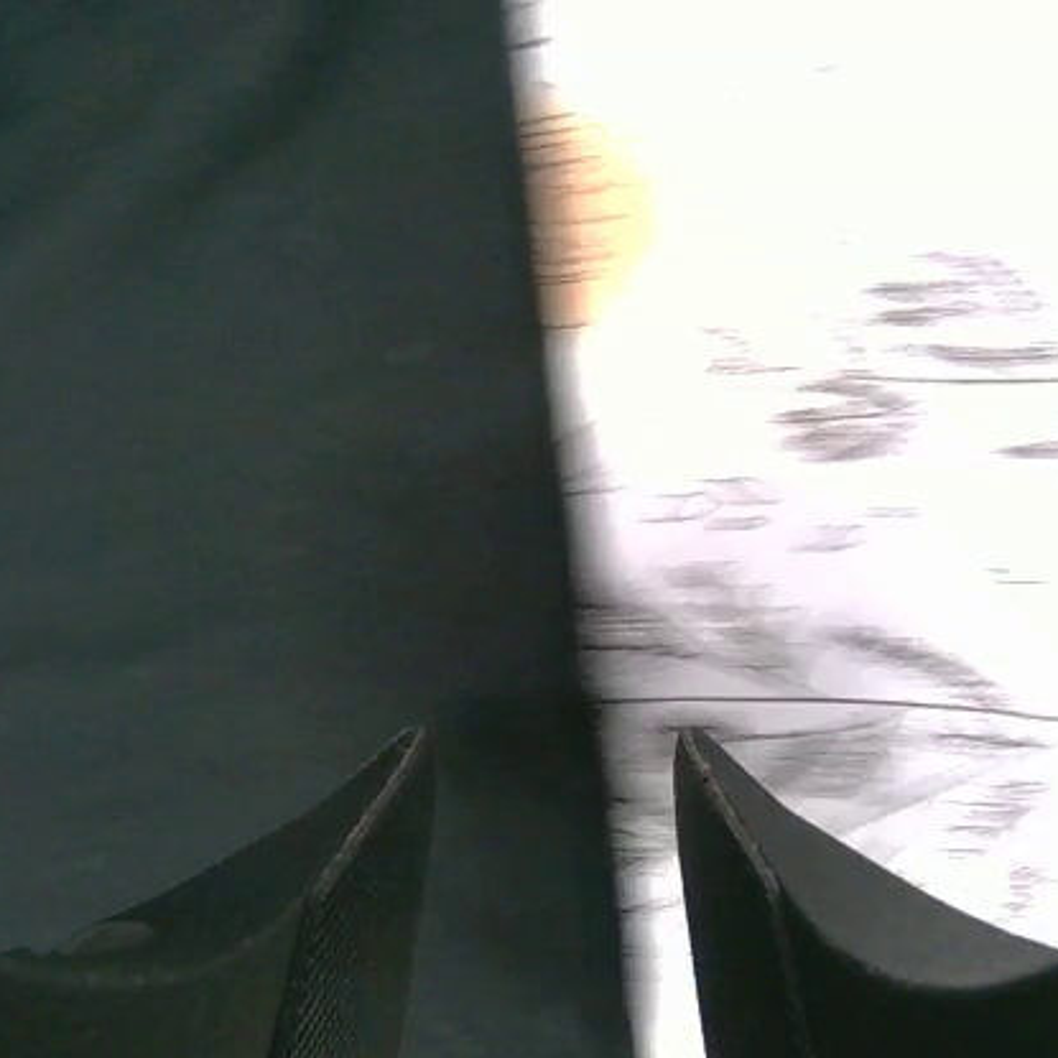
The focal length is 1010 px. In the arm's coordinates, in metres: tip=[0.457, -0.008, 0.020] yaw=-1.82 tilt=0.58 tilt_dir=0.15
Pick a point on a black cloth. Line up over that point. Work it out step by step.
Black cloth: at (156, 498)
Spot straight below the gripper: (566, 728)
Gap right in the image ≈ -0.068 m
Gap up in the image ≈ 0.033 m
Image right, in the arm's axes = (cos(yaw), sin(yaw)) = (cos(-1.82), sin(-1.82)) = (-0.247, -0.969)
Image up, in the arm's axes = (-sin(yaw), cos(yaw)) = (0.969, -0.247)
Move = gap right × image right + gap up × image up = -0.068 × (-0.247, -0.969) + 0.033 × (0.969, -0.247) = (0.049, 0.058) m
Goal = tip + move = (0.457, -0.008) + (0.049, 0.058) = (0.506, 0.050) m
Length of the move = √(0.049² + 0.058²) = 0.076 m
Lined up already (within 0.02 m)? 0.076 ≥ 0.02, so no
